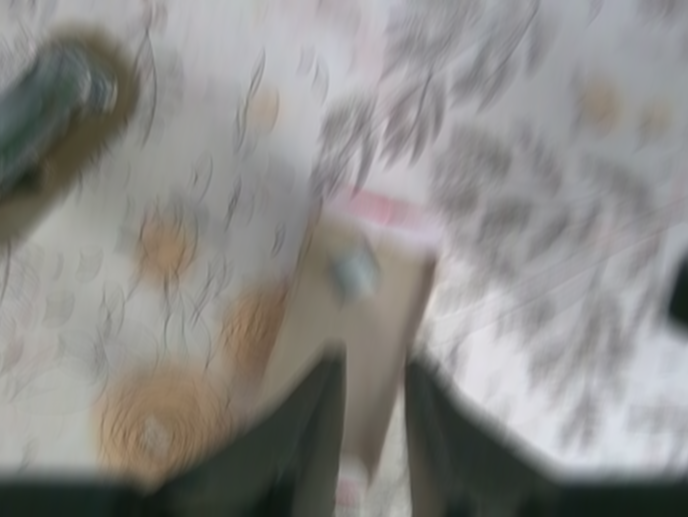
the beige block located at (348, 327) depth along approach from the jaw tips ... 1.0 inches.
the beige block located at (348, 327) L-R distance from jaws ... 0.3 inches left.
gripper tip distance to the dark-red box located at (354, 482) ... 2.0 inches.
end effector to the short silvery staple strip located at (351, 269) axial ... 1.4 inches.
